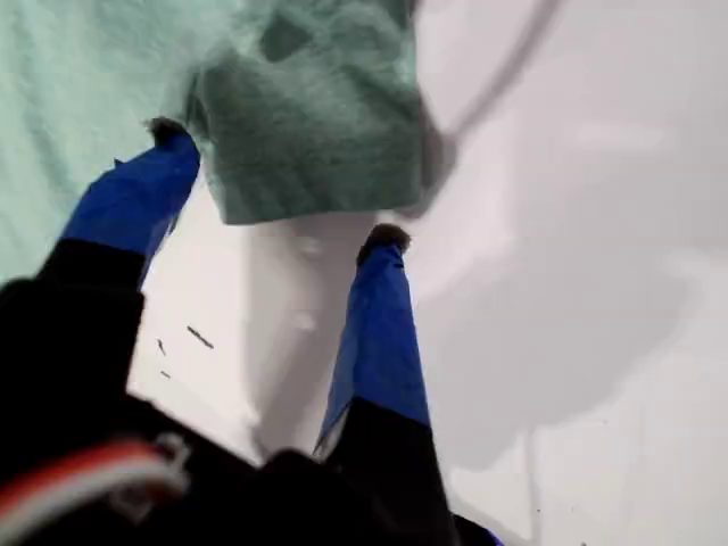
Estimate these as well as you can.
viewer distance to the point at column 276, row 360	27 cm
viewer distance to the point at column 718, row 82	15 cm
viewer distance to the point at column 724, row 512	21 cm
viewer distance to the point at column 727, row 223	16 cm
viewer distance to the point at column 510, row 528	25 cm
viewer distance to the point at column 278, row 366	28 cm
